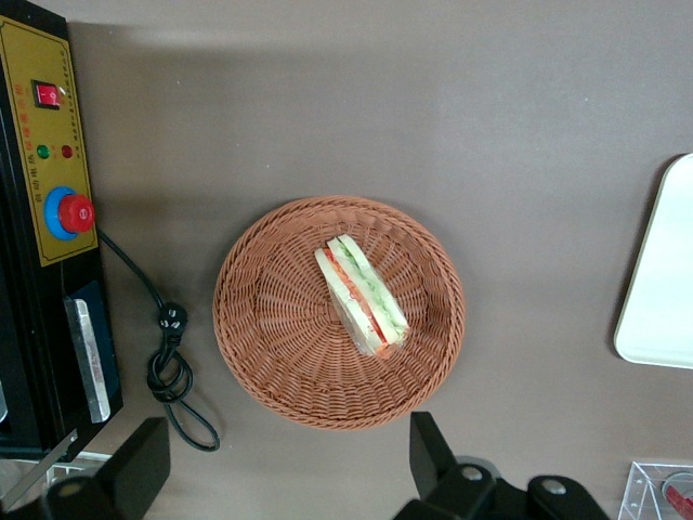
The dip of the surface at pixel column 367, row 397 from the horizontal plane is 58 deg.
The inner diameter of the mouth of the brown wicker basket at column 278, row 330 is 27.4 cm.
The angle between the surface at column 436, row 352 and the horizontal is 59 deg.
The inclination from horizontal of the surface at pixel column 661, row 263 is 1 deg.
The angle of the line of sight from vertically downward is 14 deg.
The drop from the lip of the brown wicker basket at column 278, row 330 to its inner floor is 4.3 cm.
